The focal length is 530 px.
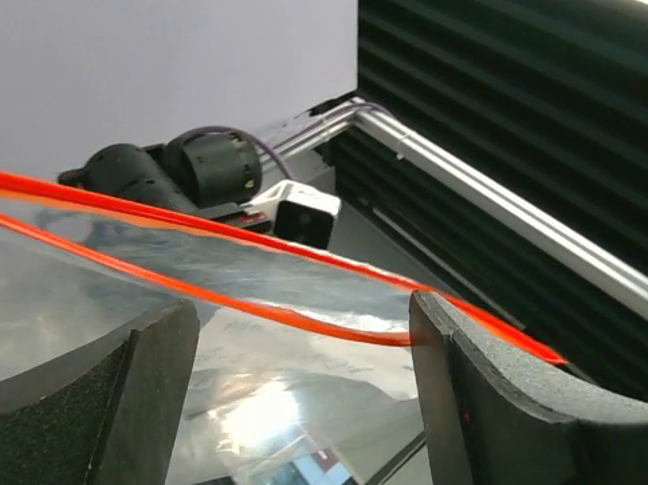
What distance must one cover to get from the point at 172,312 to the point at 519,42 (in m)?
2.26

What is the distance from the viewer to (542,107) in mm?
2103

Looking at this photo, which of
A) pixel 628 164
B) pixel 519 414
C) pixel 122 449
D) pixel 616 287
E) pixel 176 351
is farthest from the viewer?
pixel 628 164

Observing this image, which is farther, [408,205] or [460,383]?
[408,205]

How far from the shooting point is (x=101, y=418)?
8.8 centimetres

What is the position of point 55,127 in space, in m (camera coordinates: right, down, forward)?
(-0.327, -0.140, 0.637)

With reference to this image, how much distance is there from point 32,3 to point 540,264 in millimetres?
2665

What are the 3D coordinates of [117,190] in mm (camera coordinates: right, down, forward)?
(-139, -35, 354)

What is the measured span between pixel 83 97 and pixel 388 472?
10.697 feet

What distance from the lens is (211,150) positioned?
1.306ft

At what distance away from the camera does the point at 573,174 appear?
2.28 m

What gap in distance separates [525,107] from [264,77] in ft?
5.83

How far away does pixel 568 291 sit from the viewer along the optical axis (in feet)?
9.16

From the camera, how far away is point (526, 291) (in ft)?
9.92

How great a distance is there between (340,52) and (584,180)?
1.78m

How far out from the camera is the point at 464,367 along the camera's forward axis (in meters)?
0.10

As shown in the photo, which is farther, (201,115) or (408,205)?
(408,205)

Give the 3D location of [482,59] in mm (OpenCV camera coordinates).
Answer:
(688, -796, 2265)

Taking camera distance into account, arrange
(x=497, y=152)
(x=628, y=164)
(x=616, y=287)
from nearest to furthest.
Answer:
(x=616, y=287)
(x=628, y=164)
(x=497, y=152)

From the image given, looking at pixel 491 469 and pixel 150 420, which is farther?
pixel 150 420

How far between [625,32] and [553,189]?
75.0cm

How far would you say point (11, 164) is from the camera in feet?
2.06

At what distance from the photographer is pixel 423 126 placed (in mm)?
2744
